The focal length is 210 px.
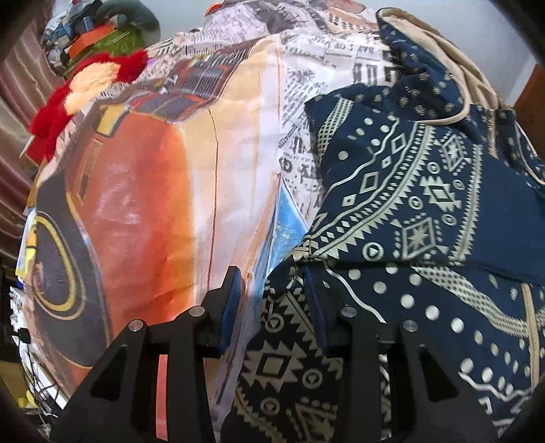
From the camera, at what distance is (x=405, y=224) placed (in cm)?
12.2

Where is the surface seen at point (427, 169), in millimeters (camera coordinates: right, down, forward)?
(129, -42, 137)

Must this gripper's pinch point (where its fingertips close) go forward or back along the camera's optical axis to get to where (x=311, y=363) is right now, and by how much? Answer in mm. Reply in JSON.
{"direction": "back", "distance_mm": 34}

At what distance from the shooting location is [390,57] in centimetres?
17.1

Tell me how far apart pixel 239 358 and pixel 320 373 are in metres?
0.06

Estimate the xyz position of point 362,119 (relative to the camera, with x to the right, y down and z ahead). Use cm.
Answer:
(8.3, -9.3, 16.6)

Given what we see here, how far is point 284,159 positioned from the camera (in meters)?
0.18

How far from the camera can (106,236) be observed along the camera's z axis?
0.332 ft

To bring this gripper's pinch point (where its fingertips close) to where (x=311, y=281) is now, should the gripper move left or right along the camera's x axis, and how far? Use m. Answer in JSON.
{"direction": "right", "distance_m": 0.020}

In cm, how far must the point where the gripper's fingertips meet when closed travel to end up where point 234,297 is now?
3.8

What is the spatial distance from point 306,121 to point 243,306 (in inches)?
7.14

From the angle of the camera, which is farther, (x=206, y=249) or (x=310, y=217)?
(x=310, y=217)

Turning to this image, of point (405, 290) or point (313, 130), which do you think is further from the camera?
point (313, 130)

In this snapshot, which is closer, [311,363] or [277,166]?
[311,363]

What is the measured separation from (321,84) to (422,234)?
195mm

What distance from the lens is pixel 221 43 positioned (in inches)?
9.67

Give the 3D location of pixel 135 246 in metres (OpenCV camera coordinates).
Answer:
(-0.087, 0.017, 0.110)

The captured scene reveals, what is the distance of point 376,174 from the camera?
14.1cm

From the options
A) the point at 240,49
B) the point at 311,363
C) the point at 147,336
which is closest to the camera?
the point at 147,336

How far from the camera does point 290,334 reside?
0.365ft

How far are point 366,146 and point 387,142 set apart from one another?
2.4 centimetres

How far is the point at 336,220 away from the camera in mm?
130

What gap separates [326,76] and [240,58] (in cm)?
10.7

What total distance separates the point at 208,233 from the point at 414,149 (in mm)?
184

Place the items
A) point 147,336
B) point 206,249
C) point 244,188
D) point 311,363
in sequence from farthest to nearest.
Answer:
1. point 244,188
2. point 206,249
3. point 311,363
4. point 147,336

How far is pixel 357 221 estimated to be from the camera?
0.13 meters

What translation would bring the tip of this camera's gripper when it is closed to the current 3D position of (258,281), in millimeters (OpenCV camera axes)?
(-11, 11, 18)
